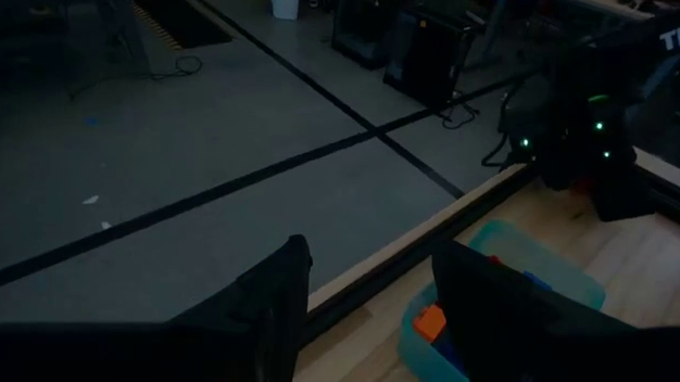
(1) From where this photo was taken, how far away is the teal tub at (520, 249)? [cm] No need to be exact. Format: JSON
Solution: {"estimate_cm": 38}
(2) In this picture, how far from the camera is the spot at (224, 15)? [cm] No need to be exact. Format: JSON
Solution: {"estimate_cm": 321}
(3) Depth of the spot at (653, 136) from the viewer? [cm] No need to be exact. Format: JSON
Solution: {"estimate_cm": 249}
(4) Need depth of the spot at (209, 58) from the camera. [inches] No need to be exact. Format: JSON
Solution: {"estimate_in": 101}
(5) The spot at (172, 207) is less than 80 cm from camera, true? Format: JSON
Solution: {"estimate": false}
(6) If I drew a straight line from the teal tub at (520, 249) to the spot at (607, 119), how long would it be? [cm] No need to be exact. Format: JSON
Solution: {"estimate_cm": 20}
